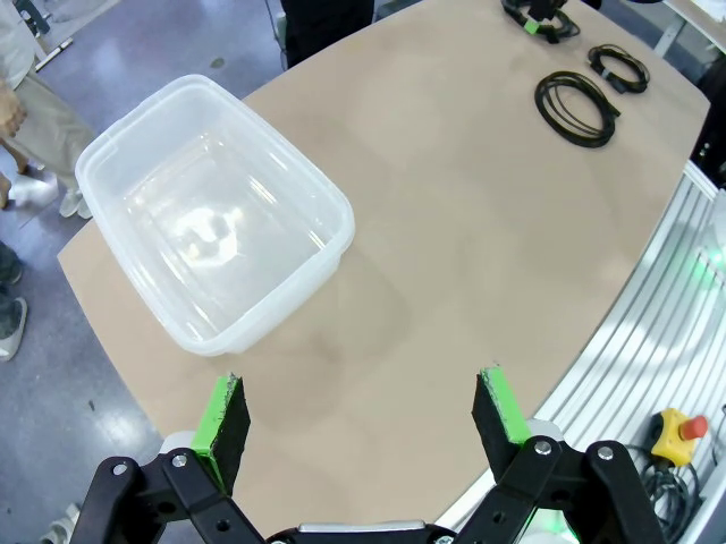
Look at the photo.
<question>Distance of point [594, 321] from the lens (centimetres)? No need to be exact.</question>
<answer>Roughly 46 centimetres.</answer>
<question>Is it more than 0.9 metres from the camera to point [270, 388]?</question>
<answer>no</answer>
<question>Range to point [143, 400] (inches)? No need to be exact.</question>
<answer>It's 17 inches away.</answer>
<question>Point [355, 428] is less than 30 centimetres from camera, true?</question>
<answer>no</answer>
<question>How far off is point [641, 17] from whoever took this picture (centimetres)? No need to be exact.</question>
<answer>229 centimetres or so.</answer>
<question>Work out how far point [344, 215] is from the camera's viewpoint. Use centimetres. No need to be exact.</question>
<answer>Around 38 centimetres.</answer>
